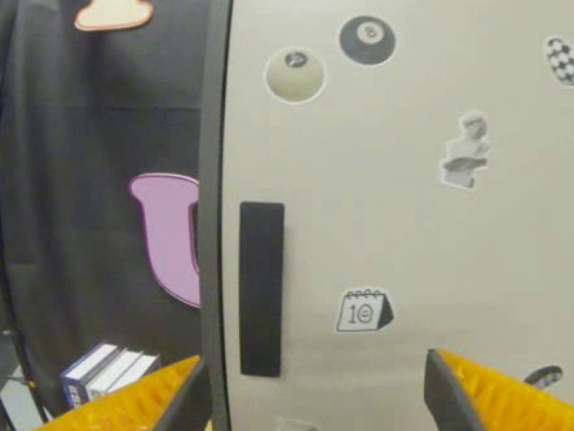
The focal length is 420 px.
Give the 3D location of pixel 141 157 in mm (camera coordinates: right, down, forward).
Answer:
(-288, -128, 793)

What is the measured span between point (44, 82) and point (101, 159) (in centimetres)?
25.3

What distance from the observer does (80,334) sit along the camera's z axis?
0.854 m

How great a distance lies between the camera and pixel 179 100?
76.8 cm

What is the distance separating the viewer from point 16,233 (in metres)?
0.823

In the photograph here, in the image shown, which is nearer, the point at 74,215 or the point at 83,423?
the point at 83,423

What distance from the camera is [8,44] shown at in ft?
2.480

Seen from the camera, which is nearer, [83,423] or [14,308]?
[83,423]

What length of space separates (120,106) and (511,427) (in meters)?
0.854

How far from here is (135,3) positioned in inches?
28.93

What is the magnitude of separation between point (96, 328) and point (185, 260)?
0.300 metres

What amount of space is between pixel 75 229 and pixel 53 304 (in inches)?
8.58

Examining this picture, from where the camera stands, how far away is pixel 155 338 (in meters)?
0.838

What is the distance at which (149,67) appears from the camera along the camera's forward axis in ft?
2.500

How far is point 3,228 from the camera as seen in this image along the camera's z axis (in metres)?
0.821

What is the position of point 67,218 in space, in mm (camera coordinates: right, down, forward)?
(-469, 11, 822)
